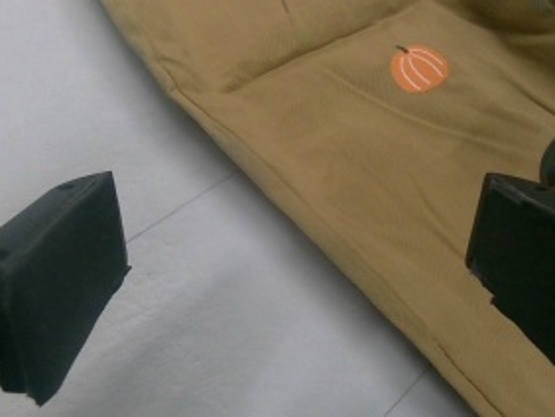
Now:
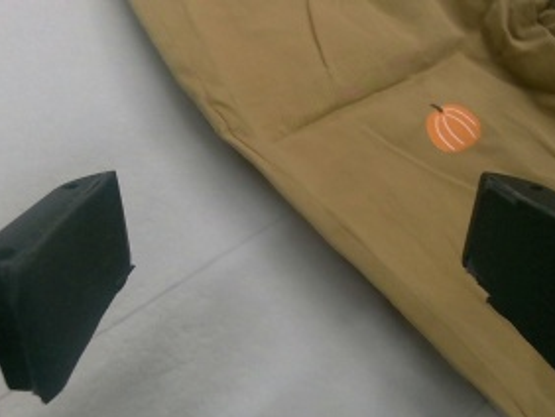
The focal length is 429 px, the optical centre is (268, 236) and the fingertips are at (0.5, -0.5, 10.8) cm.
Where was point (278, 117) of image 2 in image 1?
[238, 63]
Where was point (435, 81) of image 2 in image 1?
[402, 25]
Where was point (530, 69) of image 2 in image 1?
[499, 8]
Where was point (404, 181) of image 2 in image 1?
[368, 122]
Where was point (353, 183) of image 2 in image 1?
[315, 126]
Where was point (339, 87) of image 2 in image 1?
[301, 32]
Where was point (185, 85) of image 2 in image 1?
[133, 43]
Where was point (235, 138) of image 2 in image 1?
[182, 95]
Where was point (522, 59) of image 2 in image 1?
[492, 1]
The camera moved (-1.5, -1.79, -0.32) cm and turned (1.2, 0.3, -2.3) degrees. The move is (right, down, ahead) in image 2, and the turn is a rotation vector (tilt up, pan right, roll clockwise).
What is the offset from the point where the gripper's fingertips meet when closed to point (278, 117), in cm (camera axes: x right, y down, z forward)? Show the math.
Same point in image 1: (238, 63)
Lens distortion: small
Without the rotation = (238, 63) rotated by (-1.2, -0.3, 2.3) degrees = (243, 72)
Shift in y = 72 − 117 = -45 px
Pixels from centre = 72 − 236 = -164 px
Depth = (focal length × move down − pixels from centre × move ahead) ÷ shift = (429 × (-1.79) − (-164) × (-0.32)) ÷ (-45) = (-767.91 − 52.48) ÷ (-45) = -820.39 ÷ (-45) = 18.2 cm
Right of the camera = (x − centre x) × depth ÷ focal length = (278 − 268) × 18.2 ÷ 429 = 0.4 cm
Down from the camera = (y − centre y) × depth ÷ focal length = (117 − 236) × 18.2 ÷ 429 = -5.0 cm
From the fingertips = (right, down, depth) − fingertips = (0.4, -5.0, 18.2) − (0.5, -0.5, 10.8) = (-0.1, -4.5, 7.4) cm
If I closed now, would that point be between the fingertips? no
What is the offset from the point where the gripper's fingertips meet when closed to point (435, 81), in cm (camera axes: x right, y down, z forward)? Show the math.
Same point in image 1: (402, 25)
Lens distortion: small
Without the rotation = (402, 25) rotated by (-1.2, -0.3, 2.3) degrees = (406, 42)
Shift in y = 42 − 81 = -39 px
Pixels from centre = 42 − 236 = -194 px
Depth = (focal length × move down − pixels from centre × move ahead) ÷ shift = (429 × (-1.79) − (-194) × (-0.32)) ÷ (-39) = (-767.91 − 62.08) ÷ (-39) = -829.99 ÷ (-39) = 21.3 cm
Right of the camera ≈ 8.4 cm
Down from the camera ≈ -7.8 cm
From the fingertips = (right, down, depth) − fingertips = (8.4, -7.8, 21.3) − (0.5, -0.5, 10.8) = (7.9, -7.3, 10.5) cm
If I closed now, would that point be between the fingertips? no
